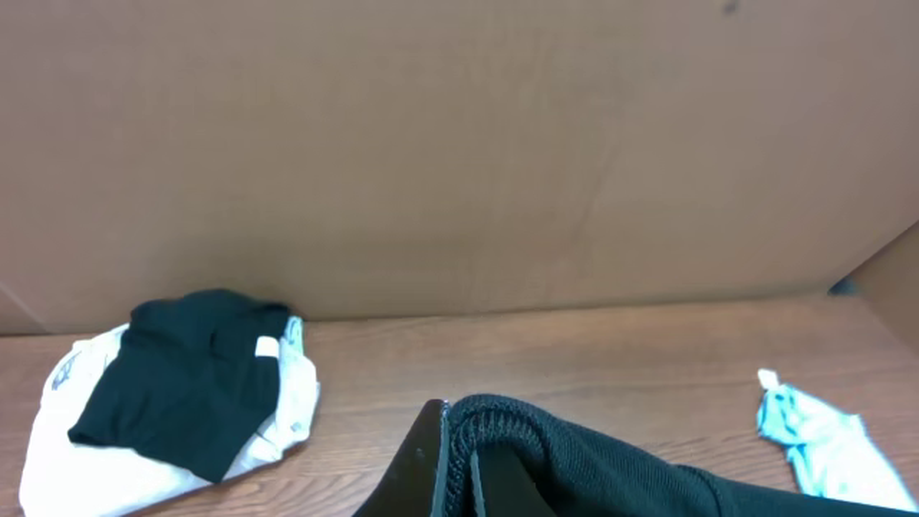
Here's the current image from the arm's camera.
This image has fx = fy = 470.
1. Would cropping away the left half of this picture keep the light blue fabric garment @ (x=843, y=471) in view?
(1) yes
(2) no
(1)
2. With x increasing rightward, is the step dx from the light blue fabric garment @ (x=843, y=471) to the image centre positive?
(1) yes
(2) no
(2)
